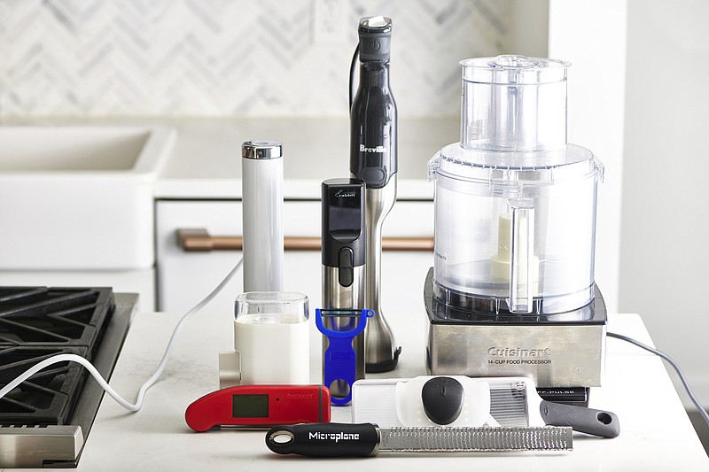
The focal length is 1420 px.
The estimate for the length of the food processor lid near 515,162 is 0.20 m.
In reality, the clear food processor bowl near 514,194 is 0.18 m wide.
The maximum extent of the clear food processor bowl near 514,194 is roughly 0.29 m.
